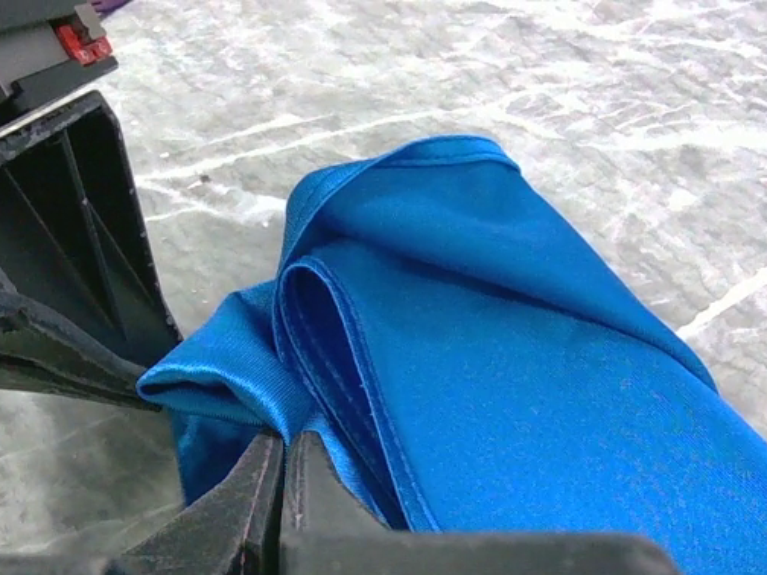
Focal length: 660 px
The cloth at [446, 341] — how far ahead of the fingertips along the approach axis in mm?
40
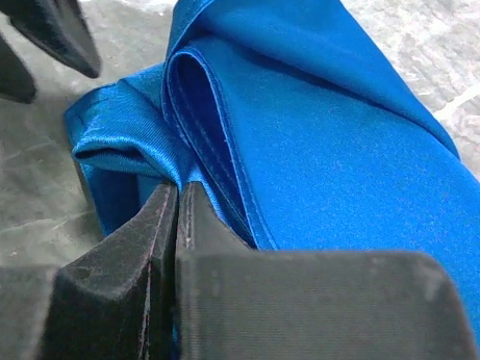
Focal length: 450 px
The blue napkin at [276, 114] — how far ahead of the fingertips along the approach axis in mm?
36
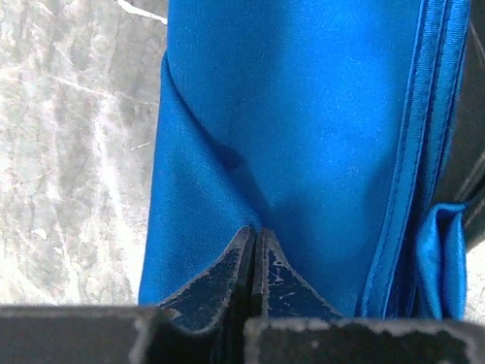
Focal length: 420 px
The cloth at [311, 62] — how far ahead of the fingertips along the approach axis in mm?
47
